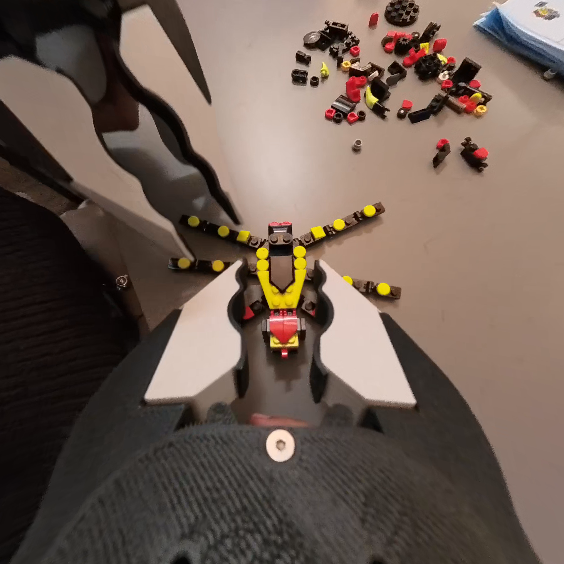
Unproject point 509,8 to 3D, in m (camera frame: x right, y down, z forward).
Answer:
(0.207, -0.250, 0.216)

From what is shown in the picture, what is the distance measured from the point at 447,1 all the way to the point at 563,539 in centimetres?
43.0

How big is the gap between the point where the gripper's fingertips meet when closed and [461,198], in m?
0.149

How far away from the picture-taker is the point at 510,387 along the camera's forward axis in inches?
5.76

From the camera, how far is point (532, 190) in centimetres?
18.0

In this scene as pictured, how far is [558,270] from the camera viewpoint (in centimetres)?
16.4

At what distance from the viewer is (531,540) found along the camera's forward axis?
0.127 metres

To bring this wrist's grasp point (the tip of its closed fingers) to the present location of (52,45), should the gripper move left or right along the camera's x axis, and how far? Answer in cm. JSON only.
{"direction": "left", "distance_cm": 10.2}

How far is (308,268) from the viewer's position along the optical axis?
0.168m

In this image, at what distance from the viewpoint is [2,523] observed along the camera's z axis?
0.347 ft

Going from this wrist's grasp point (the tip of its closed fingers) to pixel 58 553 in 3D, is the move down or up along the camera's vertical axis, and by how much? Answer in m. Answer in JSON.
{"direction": "down", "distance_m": 0.058}

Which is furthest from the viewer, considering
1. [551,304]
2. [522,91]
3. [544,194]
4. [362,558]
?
[522,91]

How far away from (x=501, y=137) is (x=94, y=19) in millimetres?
274

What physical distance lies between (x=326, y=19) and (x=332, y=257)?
9.81 inches

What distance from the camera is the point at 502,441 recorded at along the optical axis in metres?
0.139

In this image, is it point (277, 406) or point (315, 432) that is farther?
point (277, 406)

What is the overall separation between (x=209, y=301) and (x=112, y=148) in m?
0.197

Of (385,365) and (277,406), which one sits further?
(277,406)

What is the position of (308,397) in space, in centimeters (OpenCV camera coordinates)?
(1.7, 7.2, 14.9)

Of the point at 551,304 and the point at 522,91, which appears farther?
the point at 522,91

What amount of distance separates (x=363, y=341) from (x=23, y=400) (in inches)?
6.44

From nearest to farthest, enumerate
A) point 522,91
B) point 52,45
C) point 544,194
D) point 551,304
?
point 52,45 < point 551,304 < point 544,194 < point 522,91

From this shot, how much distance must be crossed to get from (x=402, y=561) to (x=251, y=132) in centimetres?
24.2

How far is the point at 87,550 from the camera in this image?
0.123 ft

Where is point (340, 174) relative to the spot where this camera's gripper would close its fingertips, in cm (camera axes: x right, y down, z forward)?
(4.6, -7.2, 3.7)

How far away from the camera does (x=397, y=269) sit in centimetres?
16.8

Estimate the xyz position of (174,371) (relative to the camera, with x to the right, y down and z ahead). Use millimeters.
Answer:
(-31, 26, 69)
